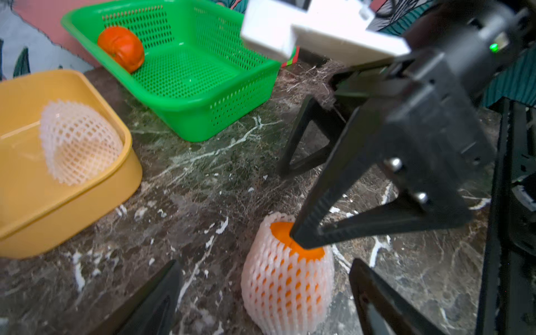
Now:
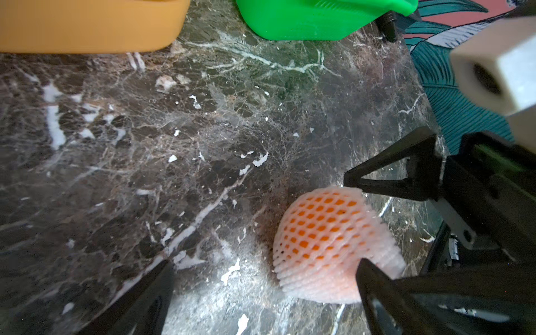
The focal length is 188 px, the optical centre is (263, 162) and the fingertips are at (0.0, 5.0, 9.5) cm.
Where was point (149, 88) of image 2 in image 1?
[130, 222]
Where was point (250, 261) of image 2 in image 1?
[233, 320]
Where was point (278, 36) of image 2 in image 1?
[213, 132]
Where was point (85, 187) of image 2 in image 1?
[97, 308]
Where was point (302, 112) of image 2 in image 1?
[252, 169]
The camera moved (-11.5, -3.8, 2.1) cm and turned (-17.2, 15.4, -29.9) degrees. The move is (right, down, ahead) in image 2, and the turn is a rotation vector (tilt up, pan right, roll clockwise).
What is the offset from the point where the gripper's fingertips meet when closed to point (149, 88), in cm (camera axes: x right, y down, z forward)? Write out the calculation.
Same point in image 1: (130, 222)
Lens distortion: small
Corrected for the turn = (130, 222) rotated by (17.2, -15.4, 29.9) degrees = (32, 63)
Shift in x = 32 - 149 = -117 px
Pixels from centre = 32 - 263 = -231 px
Depth = (focal length × move right - pixels from centre × move ahead) / shift = (188 × (-11.5) - (-231) × 2.1) / (-117) = (-2162 - (-485.1)) / (-117) = -1676.9 / (-117) = 14.3 cm
Right of the camera ≈ -8.6 cm
Down from the camera ≈ -5.3 cm
Offset = (right, down, depth) - fingertips = (-8.6, -5.3, 14.3) - (0.0, 5.0, 9.5) = (-8.6, -10.3, 4.8) cm
Is that point where the fingertips would close? no
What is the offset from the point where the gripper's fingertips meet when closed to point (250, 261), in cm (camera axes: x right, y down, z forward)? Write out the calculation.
Same point in image 1: (233, 320)
Lens distortion: small
Corrected for the turn = (233, 320) rotated by (17.2, -15.4, 29.9) degrees = (129, 212)
Shift in x = 129 - 250 = -121 px
Pixels from centre = 129 - 263 = -134 px
Depth = (focal length × move right - pixels from centre × move ahead) / shift = (188 × (-11.5) - (-134) × 2.1) / (-121) = (-2162 - (-281.4)) / (-121) = -1880.6 / (-121) = 15.5 cm
Right of the camera ≈ -1.0 cm
Down from the camera ≈ 7.7 cm
Offset = (right, down, depth) - fingertips = (-1.0, 7.7, 15.5) - (0.0, 5.0, 9.5) = (-1.0, 2.7, 6.0) cm
Is that point where the fingertips would close? no
